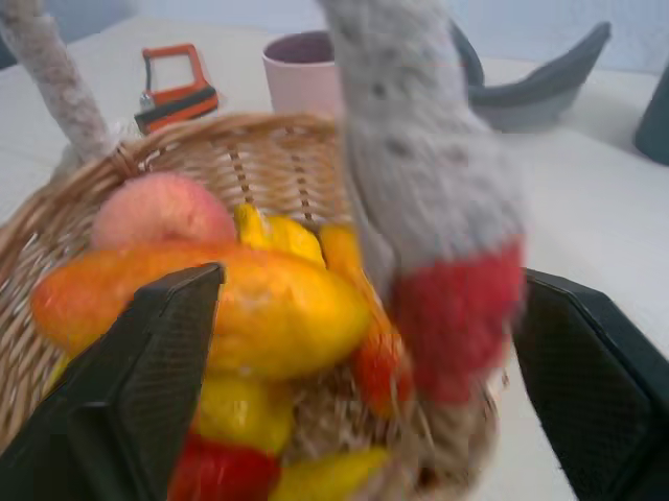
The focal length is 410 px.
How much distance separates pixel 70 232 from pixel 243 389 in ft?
0.384

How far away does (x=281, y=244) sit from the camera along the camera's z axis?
204 mm

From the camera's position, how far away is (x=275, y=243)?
204 millimetres

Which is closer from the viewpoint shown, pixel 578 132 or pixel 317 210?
pixel 317 210

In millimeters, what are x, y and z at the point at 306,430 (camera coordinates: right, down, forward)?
(-10, 79, 179)

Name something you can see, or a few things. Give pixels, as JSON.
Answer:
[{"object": "cloth-wrapped handle", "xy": [419, 156]}]

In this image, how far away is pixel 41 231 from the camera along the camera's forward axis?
7.23 inches

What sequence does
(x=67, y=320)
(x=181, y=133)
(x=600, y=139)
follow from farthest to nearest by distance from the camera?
(x=600, y=139) → (x=181, y=133) → (x=67, y=320)

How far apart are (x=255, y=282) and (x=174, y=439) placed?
73mm

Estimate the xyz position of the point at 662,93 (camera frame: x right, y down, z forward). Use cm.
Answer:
(25.2, -11.9, 30.9)

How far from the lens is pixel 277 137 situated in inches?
8.91

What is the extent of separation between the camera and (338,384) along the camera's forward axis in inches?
7.54

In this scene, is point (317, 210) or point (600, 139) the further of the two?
point (600, 139)

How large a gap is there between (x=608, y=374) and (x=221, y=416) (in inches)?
4.90

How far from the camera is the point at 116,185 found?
0.670 ft

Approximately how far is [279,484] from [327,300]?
0.242 ft

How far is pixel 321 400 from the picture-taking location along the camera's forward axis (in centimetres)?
18.7

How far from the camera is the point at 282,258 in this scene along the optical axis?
0.155 meters
